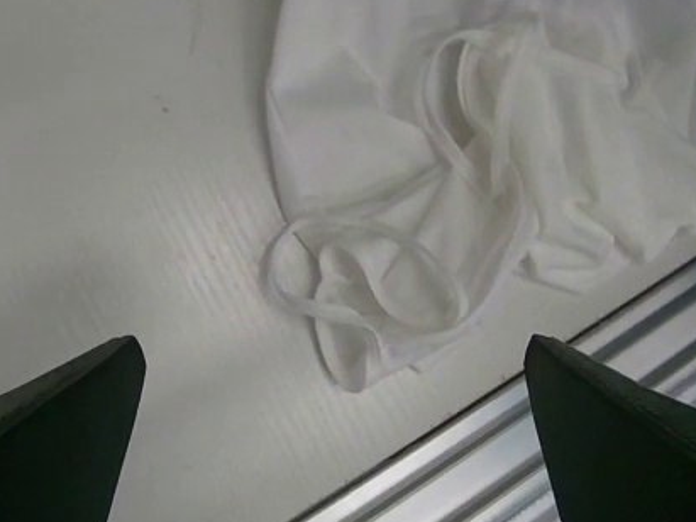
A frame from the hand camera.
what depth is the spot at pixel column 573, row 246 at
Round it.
It's 36 cm away.
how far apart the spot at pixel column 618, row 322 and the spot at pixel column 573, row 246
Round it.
My estimate is 6 cm.
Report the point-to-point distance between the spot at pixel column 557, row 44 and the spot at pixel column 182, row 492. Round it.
About 30 cm.
